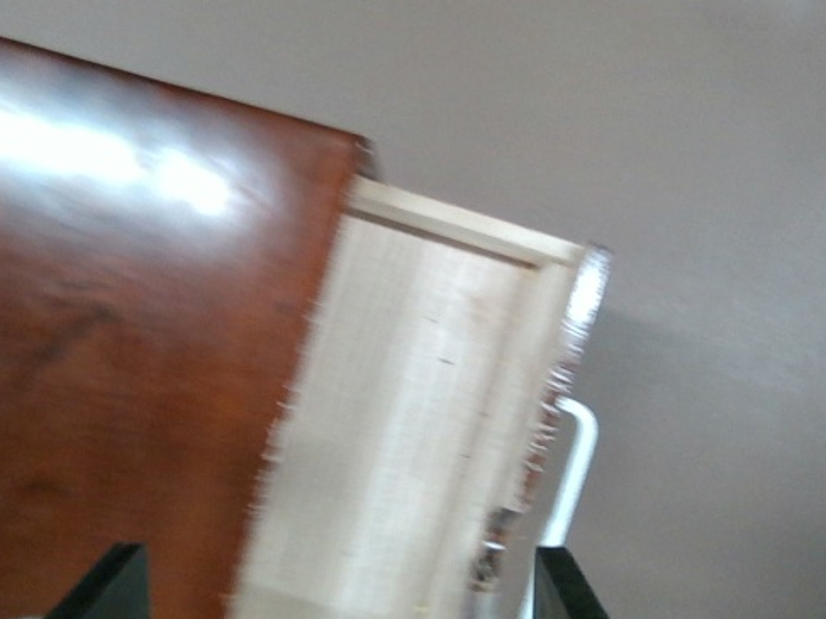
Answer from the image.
Sideways, where's the tray at <394, 477> compared to the fingertips?

right by 0.7 inches

Please tell me the depth of the tray at <394, 477> as seen from the camera.

15.6 inches

I need to know whether the handle at <563, 511> is less than 20 inches from the hand's fingertips. Yes or no?

yes

